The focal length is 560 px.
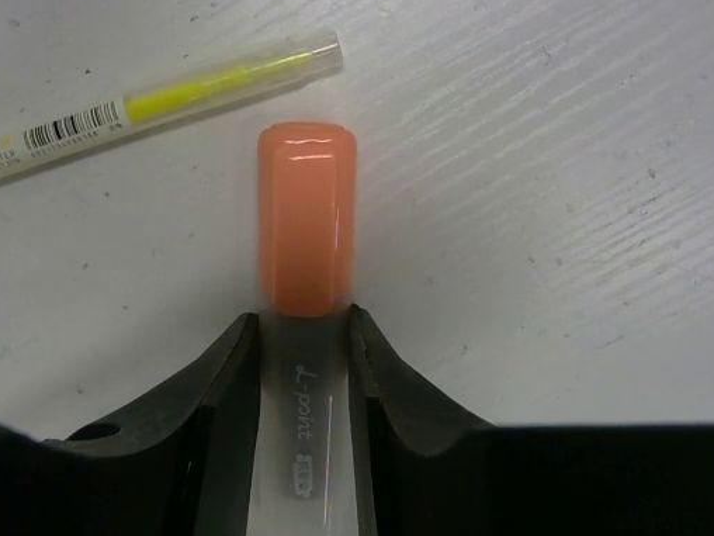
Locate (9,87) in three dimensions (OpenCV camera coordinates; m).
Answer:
(-0.089, -0.046, 0.135)

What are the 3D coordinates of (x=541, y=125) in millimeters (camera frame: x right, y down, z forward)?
(46, -35, 139)

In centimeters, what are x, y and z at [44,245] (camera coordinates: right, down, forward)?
(-8.5, -0.6, 14.5)

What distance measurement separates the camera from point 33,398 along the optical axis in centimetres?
15.7

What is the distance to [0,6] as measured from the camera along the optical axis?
13.0cm

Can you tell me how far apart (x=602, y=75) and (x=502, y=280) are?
5.6cm

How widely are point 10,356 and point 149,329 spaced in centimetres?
4.3

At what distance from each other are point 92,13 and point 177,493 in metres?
0.12

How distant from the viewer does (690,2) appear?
0.13m

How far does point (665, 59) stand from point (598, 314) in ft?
0.21

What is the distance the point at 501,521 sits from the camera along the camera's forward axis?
32 millimetres

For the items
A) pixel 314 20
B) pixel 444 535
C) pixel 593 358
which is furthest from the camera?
pixel 593 358

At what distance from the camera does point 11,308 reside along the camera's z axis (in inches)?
5.91

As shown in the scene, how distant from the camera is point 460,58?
0.13 m

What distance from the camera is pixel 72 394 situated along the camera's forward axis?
157mm

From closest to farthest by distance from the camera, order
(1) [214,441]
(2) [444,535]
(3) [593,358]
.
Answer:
(2) [444,535], (1) [214,441], (3) [593,358]

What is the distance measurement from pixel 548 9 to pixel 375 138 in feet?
0.17

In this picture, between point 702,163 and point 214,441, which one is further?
point 702,163

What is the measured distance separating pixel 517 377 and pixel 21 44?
0.16 m

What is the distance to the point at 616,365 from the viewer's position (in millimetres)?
155

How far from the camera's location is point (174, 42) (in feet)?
0.43

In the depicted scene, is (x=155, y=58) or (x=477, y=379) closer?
(x=155, y=58)

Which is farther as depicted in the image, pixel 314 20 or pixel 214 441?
pixel 314 20
